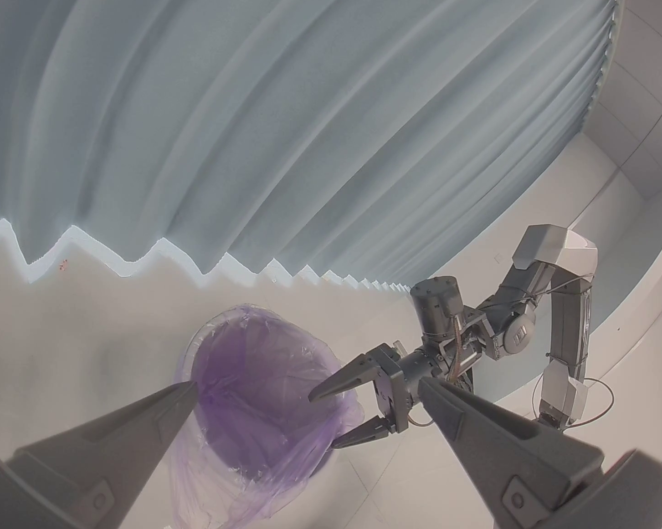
Q1. depth of the spot at pixel (346, 221)
Tell me briefly.
A1. Close to 74.8 centimetres.

Q2. Is the spot at pixel (204, 100) nearer than 10 centimetres to the camera or not? (yes/no)
A2. No.

Q3. What distance separates the spot at pixel (377, 234) from the camera? Tell me briefly.
A3. Roughly 101.3 centimetres.

Q4. i need the depth for the spot at pixel (383, 297)
Tell me briefly.
A4. Somewhere near 158.8 centimetres.

Q5. Based on this photo, what's the distance between the spot at pixel (433, 333) and the spot at pixel (346, 221)? Tell me briefly.
A5. 54.3 centimetres

Q6. How far would I have to move to get from the spot at pixel (377, 234) to the spot at pixel (336, 293) in a straight line? Tell me briefly.
A6. It comes to 33.1 centimetres.

Q7. Please tell me whether the spot at pixel (336, 293) or the spot at pixel (141, 152) is farther from the camera. Tell me briefly.
A7. The spot at pixel (336, 293) is further.

Q8. Report the point-to-point distance between the spot at pixel (141, 152) and the spot at pixel (204, 100). Tell me briefly.
A8. Best guess: 14.0 centimetres.

